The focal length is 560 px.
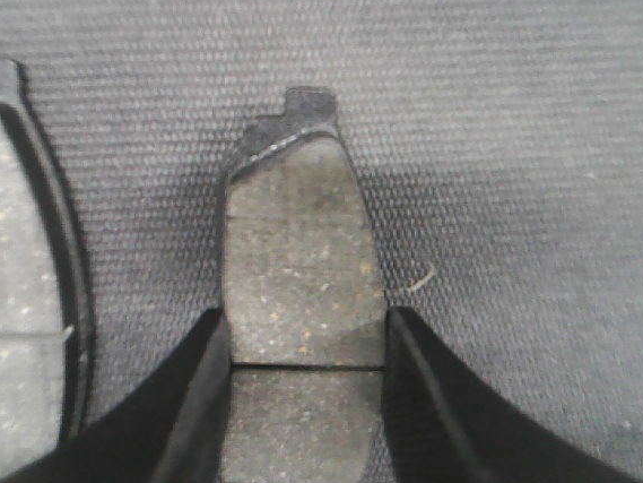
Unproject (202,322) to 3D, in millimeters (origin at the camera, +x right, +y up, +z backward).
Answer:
(-23, -16, -110)

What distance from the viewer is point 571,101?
0.136 metres

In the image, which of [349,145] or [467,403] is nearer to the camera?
[467,403]

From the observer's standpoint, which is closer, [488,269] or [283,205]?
[283,205]

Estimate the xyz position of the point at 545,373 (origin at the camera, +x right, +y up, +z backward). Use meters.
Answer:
(0.060, -0.035, -0.155)

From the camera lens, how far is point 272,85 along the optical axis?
12.9cm

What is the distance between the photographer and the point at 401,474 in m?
0.104

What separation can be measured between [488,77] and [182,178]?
77 millimetres

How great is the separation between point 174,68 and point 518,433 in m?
0.102

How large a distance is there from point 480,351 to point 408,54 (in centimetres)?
7.9

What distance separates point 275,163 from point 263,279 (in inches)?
0.94

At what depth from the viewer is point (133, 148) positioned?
0.428 feet

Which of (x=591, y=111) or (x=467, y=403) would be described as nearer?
(x=467, y=403)

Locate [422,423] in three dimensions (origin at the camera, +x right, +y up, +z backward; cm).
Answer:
(1.6, -2.8, -9.0)

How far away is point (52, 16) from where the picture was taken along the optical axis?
0.122m

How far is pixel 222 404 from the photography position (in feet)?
0.352

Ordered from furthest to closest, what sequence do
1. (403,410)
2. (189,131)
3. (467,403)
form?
(189,131)
(403,410)
(467,403)

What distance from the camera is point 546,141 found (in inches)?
5.44

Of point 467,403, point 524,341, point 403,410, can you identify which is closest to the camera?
point 467,403

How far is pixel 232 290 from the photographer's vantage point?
11.4cm

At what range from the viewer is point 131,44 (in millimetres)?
125

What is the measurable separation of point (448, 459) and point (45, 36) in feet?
0.386

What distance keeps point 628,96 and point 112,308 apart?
137 millimetres
